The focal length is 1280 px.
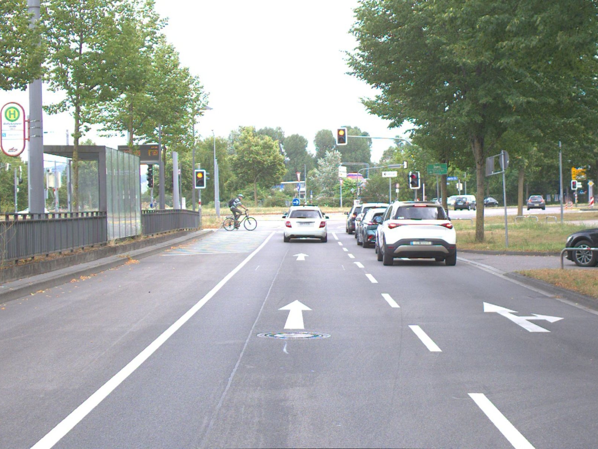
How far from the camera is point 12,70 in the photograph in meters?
23.8

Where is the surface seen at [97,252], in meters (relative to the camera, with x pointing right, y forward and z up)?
(-4.79, 30.52, -0.67)

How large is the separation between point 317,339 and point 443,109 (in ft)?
97.0

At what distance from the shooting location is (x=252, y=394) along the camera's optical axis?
34.3 feet

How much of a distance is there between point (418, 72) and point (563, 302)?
77.6 ft

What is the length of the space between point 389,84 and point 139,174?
410 inches

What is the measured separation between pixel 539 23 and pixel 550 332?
7.61m

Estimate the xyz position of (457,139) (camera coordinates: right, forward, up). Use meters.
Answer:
(6.33, 51.06, 3.38)

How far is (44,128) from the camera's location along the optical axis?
28.4 meters

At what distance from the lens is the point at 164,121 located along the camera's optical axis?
44752mm

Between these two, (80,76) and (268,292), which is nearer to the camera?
(268,292)

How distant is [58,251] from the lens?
26910mm

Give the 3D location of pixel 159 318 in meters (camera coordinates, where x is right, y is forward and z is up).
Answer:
(-1.88, 17.30, -1.26)

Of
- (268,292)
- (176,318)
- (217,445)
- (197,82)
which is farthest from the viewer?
(197,82)

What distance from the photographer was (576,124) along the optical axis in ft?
140

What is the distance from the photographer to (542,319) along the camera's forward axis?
1760 cm

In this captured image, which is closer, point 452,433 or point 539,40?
point 452,433

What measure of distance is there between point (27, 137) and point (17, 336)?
1412cm

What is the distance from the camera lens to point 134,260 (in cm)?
3288

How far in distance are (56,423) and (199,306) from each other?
411 inches

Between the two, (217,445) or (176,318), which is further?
(176,318)

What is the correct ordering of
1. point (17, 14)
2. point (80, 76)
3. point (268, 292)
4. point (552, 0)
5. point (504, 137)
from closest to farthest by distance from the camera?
point (552, 0) < point (268, 292) < point (17, 14) < point (80, 76) < point (504, 137)

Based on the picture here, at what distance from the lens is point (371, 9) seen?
41.6 metres
